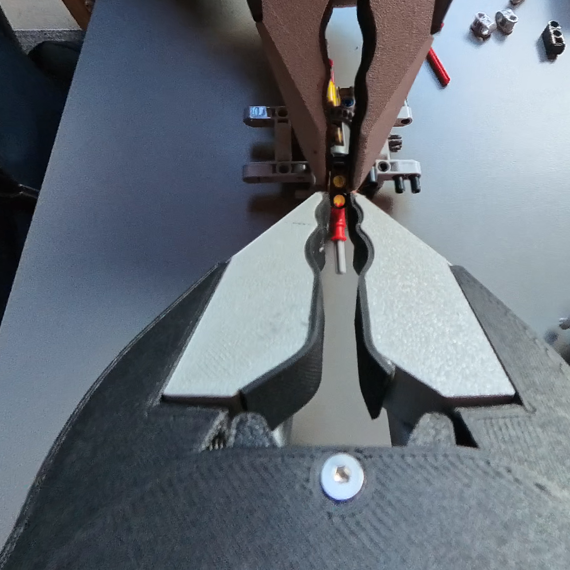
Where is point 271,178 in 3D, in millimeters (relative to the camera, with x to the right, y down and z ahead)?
(-5, -52, 167)

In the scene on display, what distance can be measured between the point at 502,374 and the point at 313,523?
1.67 inches

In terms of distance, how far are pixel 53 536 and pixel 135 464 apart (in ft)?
0.036

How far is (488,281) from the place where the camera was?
0.527 feet

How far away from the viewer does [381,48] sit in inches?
4.43

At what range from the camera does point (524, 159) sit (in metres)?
0.172

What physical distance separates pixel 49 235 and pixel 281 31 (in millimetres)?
146

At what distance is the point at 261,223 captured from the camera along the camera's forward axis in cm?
18.0

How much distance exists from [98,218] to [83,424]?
0.144 meters

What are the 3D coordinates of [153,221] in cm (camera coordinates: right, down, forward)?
(-6.3, -3.4, 18.6)

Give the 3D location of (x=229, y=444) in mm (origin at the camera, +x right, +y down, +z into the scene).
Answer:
(-8, 25, 66)

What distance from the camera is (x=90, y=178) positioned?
0.639ft

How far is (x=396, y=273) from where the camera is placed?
3.53 inches

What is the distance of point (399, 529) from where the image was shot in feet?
0.159

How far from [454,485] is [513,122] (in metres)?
0.207

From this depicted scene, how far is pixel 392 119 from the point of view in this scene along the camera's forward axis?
12.8 centimetres

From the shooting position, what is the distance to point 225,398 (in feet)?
0.229
